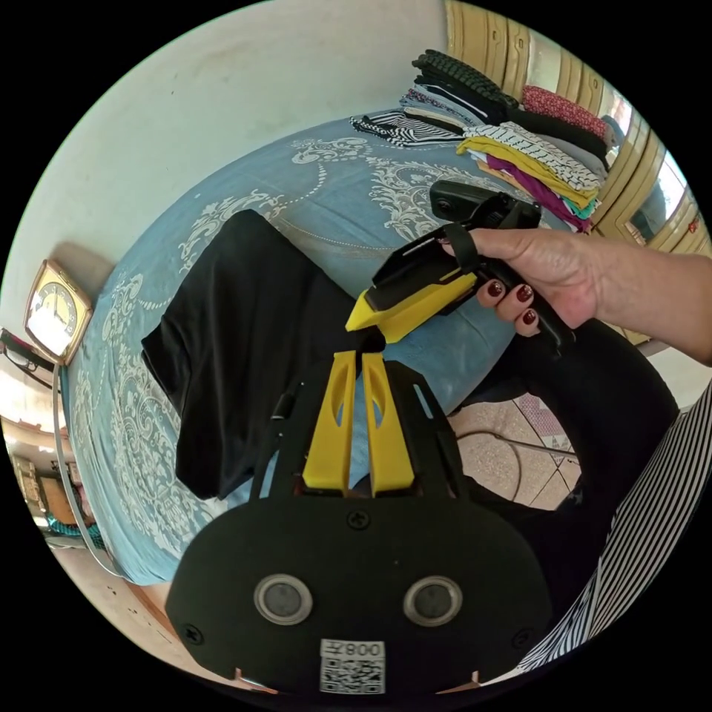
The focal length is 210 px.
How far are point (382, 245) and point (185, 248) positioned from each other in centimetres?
44.9

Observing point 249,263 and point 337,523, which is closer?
point 337,523

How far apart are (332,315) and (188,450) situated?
244 millimetres

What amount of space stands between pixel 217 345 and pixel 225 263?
134mm

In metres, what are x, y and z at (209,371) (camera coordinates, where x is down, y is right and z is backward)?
(0.013, -0.197, -0.234)

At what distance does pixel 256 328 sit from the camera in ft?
0.80

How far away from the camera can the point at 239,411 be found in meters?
0.22

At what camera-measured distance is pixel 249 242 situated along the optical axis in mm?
267

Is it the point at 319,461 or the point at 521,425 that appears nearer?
the point at 319,461

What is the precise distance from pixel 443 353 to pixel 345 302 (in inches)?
5.07

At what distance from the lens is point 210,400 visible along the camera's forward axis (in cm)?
22.3

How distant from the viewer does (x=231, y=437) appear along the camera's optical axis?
0.684 feet

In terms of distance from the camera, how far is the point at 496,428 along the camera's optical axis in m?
0.69

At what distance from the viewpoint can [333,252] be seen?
0.932 feet

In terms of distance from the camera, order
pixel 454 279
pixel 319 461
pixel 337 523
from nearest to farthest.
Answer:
pixel 337 523, pixel 319 461, pixel 454 279

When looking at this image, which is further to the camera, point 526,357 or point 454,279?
point 526,357

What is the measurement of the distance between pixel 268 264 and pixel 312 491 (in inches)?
11.64

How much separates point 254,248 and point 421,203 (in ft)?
0.99

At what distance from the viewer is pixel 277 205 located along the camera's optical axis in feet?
1.12

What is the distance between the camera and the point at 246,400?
22.1 centimetres

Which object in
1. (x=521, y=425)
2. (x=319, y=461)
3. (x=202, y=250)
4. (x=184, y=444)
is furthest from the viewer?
(x=521, y=425)

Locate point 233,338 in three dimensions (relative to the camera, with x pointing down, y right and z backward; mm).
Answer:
(-29, -160, -240)

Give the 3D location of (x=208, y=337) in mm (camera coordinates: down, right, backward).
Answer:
(-33, -209, -246)
